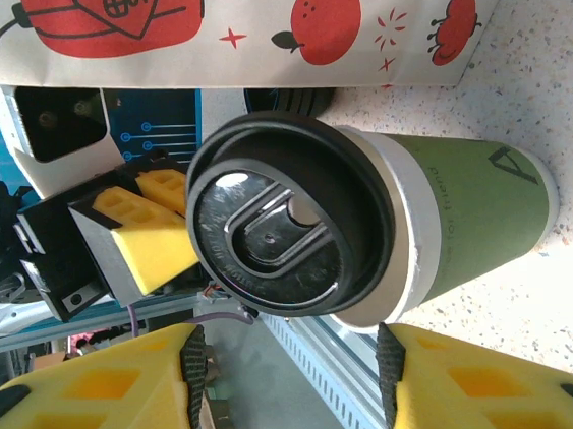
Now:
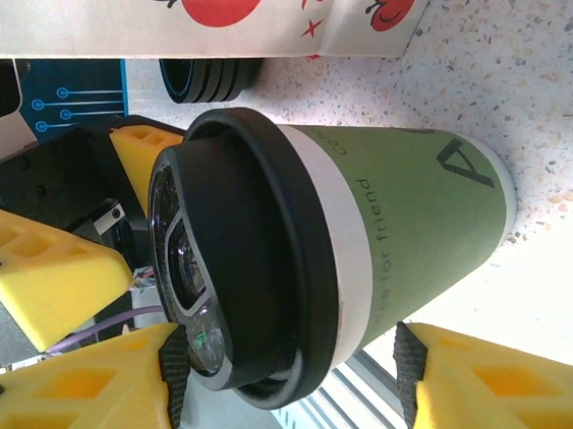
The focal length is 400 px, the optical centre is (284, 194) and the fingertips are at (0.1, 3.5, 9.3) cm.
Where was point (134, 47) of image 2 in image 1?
[266, 80]
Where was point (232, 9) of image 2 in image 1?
[331, 52]
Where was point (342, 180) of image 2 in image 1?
[418, 167]
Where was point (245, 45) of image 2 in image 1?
[338, 77]
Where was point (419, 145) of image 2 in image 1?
[475, 149]
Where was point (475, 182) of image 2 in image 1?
[521, 178]
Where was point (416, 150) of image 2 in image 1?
[473, 152]
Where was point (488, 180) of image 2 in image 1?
[532, 178]
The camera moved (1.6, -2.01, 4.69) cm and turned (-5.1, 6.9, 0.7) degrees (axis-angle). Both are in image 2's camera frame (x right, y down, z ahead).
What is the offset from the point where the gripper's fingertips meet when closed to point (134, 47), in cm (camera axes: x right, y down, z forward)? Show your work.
Same point in image 1: (266, 80)
Lens distortion: small
Corrected for the turn = (266, 80) rotated by (5.1, -6.9, -0.7) degrees = (214, 39)
Shift in x = 214 - 134 = 80 px
Pixels from centre = 214 - 284 = -70 px
Depth = (focal length * move right - pixels from centre * move ahead) / shift = (400 * 1.6 - (-70) * 4.69) / 80 = (640 - (-328.3)) / 80 = 968.3 / 80 = 12.1 cm
Right of the camera = (x - centre x) * depth / focal length = (134 - 284) * 12.1 / 400 = -4.5 cm
Down from the camera = (y - centre y) * depth / focal length = (47 - 194) * 12.1 / 400 = -4.4 cm
Offset = (right, down, depth) - fingertips = (-4.5, -4.4, 12.1) - (0.1, 3.5, 9.3) = (-4.6, -7.9, 2.8) cm
Between the fingers? no
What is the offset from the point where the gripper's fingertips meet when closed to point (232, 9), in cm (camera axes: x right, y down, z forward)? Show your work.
Same point in image 1: (331, 52)
Lens distortion: small
Corrected for the turn = (331, 52) rotated by (5.1, -6.9, -0.7) degrees = (281, 11)
Shift in x = 281 - 232 = 49 px
Pixels from centre = 281 - 284 = -3 px
Depth = (focal length * move right - pixels from centre * move ahead) / shift = (400 * 1.6 - (-3) * 4.69) / 49 = (640 - (-14.07)) / 49 = 654.07 / 49 = 13.3 cm
Right of the camera = (x - centre x) * depth / focal length = (232 - 284) * 13.3 / 400 = -1.7 cm
Down from the camera = (y - centre y) * depth / focal length = (9 - 194) * 13.3 / 400 = -6.2 cm
Offset = (right, down, depth) - fingertips = (-1.7, -6.2, 13.3) - (0.1, 3.5, 9.3) = (-1.8, -9.7, 4.0) cm
Between the fingers? no
